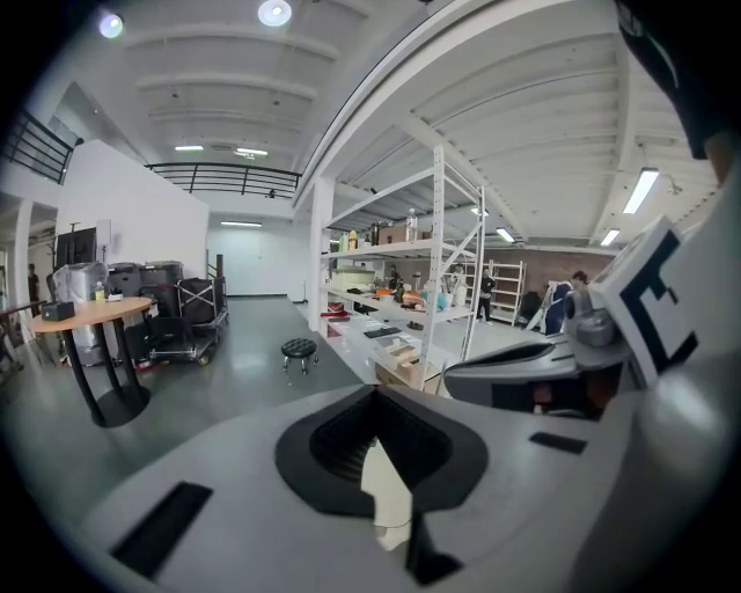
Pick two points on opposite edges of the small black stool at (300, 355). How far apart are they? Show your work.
Real span ≈ 28.6 cm
Endpoints: (283, 357), (315, 354)
Span in pixels = √((315 − 283)² + (357 − 354)²) = 32 px
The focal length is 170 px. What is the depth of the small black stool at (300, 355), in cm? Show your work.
Distance from the camera = focal length × real span / span in pixels = 170 × 28.6 / 32 = 151.9 cm
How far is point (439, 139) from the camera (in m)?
1.424
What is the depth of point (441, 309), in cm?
113.5
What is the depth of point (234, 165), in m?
2.918
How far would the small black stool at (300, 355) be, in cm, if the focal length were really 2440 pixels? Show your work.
Distance from the camera = focal length × real span / span in pixels = 2440 × 28.6 / 32 = 2180.8 cm
